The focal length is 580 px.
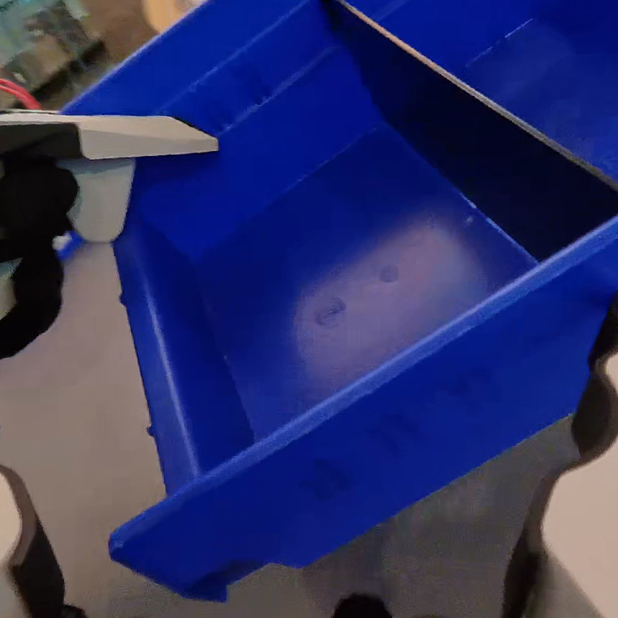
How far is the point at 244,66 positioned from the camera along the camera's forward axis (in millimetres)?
276

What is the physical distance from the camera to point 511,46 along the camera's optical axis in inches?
11.58

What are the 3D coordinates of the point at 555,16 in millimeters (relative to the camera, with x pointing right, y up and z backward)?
(119, 142, -290)

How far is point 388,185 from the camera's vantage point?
28.5 centimetres

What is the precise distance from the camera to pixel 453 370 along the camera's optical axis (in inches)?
5.15

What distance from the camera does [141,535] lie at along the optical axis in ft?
0.447

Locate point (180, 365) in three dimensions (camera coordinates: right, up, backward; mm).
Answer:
(-49, -22, -220)

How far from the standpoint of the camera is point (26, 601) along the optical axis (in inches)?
2.59

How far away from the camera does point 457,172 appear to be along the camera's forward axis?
0.248 metres

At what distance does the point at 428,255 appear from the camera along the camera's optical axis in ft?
0.824

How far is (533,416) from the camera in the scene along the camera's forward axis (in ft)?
0.529
